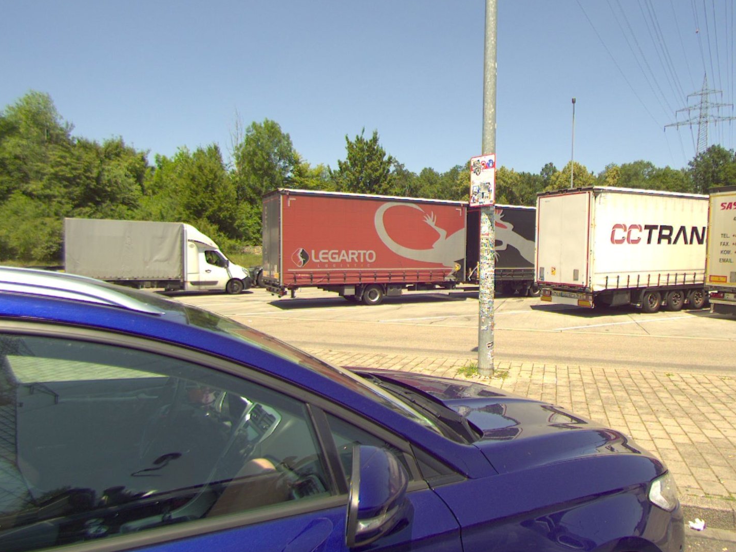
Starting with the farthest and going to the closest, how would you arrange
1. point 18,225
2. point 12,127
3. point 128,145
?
point 128,145 → point 12,127 → point 18,225

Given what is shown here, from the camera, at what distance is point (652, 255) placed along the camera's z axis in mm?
16442

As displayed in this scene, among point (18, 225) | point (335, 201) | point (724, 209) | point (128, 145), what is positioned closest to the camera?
point (724, 209)

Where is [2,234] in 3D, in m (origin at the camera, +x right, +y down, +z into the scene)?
(-20.02, -2.17, 30.18)

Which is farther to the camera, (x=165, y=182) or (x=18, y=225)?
(x=165, y=182)

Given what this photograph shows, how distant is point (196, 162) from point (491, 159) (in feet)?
118

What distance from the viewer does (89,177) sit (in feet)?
126

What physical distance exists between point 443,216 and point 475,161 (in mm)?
14128

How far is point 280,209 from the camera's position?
1766cm

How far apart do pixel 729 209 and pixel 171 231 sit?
69.9 feet

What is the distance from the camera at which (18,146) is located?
144ft

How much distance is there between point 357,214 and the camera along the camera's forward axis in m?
18.8

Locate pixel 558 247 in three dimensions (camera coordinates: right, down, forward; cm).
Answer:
(636, -90, 1629)

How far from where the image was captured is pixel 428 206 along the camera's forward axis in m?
20.1

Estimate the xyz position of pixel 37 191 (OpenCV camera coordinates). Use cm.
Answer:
(-2371, -587, 3935)

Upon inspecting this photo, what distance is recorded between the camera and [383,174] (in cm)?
4530

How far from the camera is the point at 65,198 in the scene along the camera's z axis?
38.3 metres

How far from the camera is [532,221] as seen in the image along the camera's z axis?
17.4 meters

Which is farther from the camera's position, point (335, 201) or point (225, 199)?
point (225, 199)

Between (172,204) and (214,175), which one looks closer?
(214,175)

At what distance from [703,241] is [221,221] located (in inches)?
1267

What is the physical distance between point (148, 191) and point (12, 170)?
481 inches

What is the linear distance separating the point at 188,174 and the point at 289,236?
2410cm
